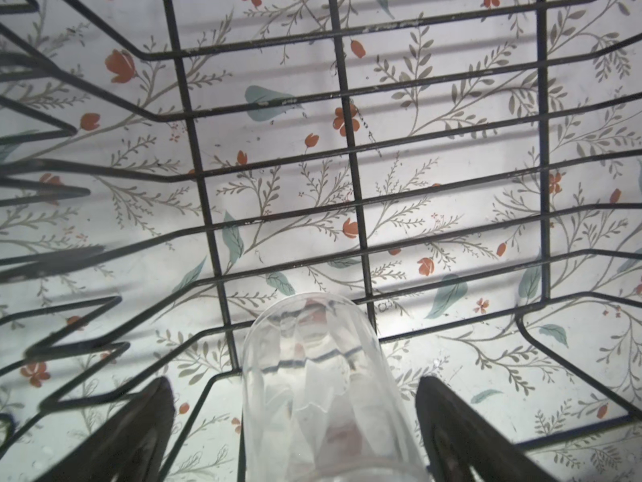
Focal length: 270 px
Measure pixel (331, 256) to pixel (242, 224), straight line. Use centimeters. approx. 5.8 cm
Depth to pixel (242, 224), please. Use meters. approx. 0.159 m
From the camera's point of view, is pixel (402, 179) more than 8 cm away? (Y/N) Y
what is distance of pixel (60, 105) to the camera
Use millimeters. approx. 133 mm
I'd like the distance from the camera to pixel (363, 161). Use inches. approx. 6.5 in
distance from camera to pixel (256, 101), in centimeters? approx. 15.0 cm
